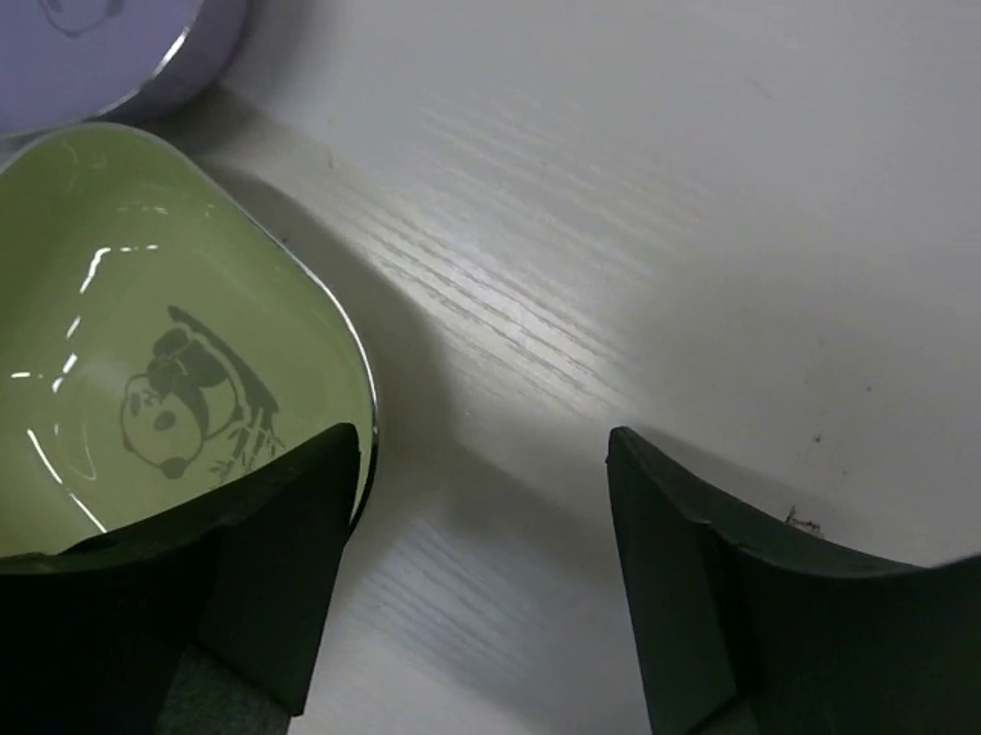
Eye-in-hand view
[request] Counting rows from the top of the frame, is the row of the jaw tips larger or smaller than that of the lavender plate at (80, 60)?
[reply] larger
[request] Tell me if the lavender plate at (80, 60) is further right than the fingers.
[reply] no
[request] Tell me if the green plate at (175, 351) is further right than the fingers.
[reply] no
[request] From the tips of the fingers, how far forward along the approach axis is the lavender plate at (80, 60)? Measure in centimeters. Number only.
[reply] 12
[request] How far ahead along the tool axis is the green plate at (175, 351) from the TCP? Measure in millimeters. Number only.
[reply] 42
